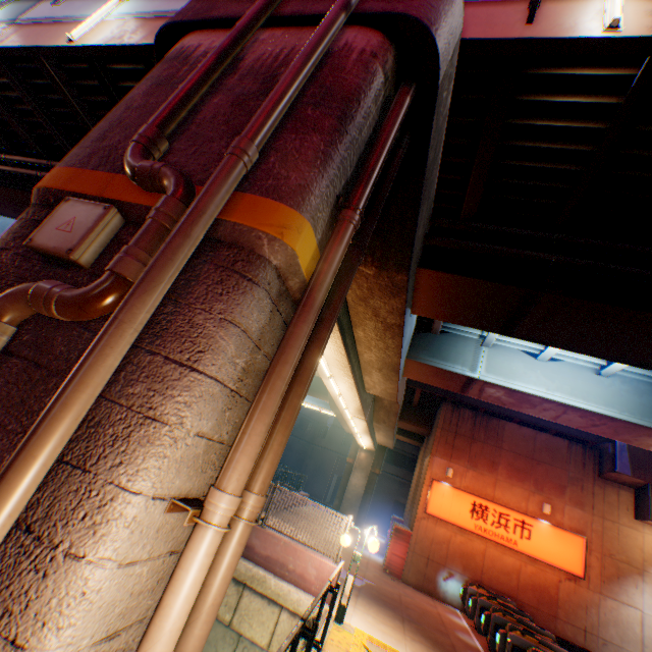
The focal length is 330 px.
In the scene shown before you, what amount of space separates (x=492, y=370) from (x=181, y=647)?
11193 mm

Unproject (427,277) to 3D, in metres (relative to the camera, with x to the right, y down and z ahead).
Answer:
(2.28, -1.09, 7.35)

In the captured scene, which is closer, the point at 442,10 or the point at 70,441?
the point at 70,441

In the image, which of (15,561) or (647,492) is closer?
(15,561)

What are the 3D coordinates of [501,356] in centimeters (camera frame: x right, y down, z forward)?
(612, 105, 1136)

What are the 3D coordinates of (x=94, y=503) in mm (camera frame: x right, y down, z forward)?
(-1350, 1036, 1899)

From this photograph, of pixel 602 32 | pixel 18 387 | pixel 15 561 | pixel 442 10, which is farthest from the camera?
pixel 602 32

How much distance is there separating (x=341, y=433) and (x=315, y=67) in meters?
42.4

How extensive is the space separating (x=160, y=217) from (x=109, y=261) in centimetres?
75

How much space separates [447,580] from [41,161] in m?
23.4

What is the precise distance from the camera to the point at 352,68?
138 inches

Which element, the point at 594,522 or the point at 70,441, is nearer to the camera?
the point at 70,441

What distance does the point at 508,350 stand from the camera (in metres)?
11.4

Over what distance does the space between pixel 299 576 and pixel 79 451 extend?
955cm

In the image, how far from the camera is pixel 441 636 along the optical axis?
10.1m

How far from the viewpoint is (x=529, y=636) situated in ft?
30.2

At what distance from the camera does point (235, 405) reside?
2658 millimetres

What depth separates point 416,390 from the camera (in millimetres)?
19578

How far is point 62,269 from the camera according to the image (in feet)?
9.30

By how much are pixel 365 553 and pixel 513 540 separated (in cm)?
749

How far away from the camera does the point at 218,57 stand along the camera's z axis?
3.51 meters

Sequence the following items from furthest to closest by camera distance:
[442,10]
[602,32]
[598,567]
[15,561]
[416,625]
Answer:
[598,567], [416,625], [602,32], [442,10], [15,561]

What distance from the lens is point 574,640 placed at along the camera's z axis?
43.5 ft
